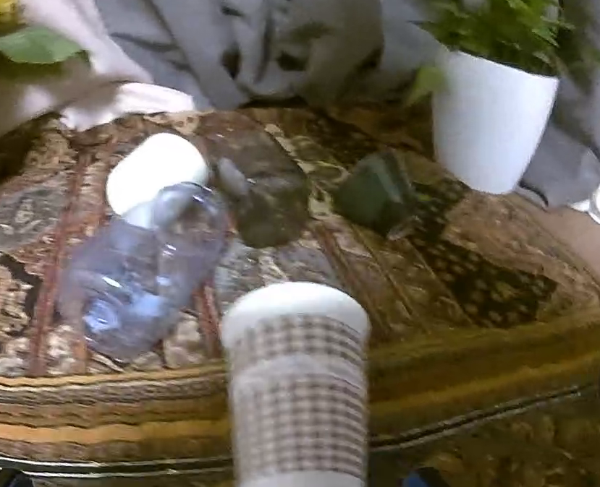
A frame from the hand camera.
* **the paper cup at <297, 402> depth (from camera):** 6.6 in
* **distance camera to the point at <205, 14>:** 17.6 in
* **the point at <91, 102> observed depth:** 20.3 in
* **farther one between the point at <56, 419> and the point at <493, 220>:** The point at <493, 220>
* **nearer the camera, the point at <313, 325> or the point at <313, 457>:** The point at <313, 457>
